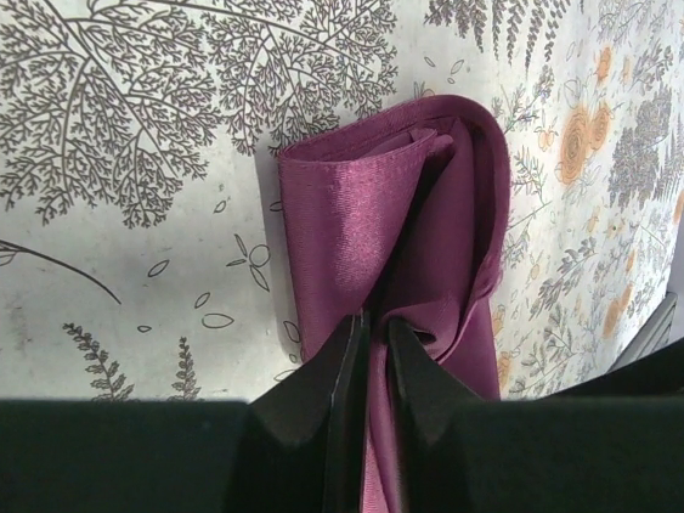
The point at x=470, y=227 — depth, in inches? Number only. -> 7.1
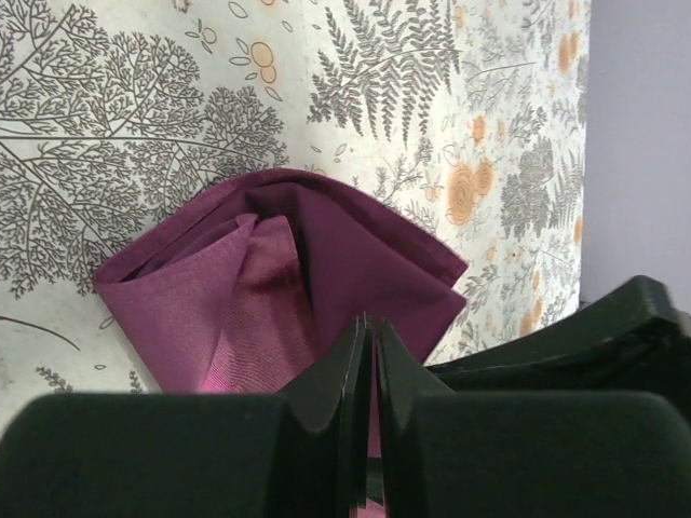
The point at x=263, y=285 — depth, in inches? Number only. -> 7.5
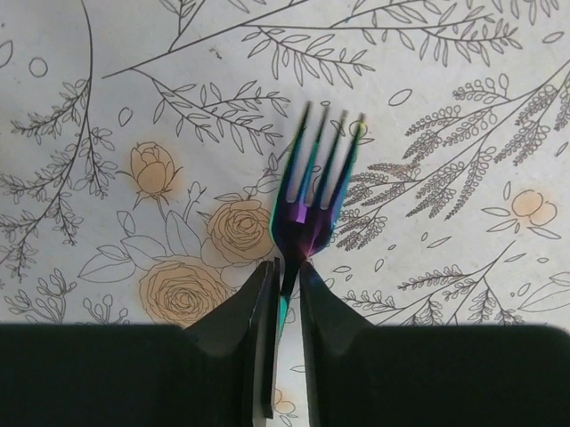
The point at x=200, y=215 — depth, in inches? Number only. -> 5.6
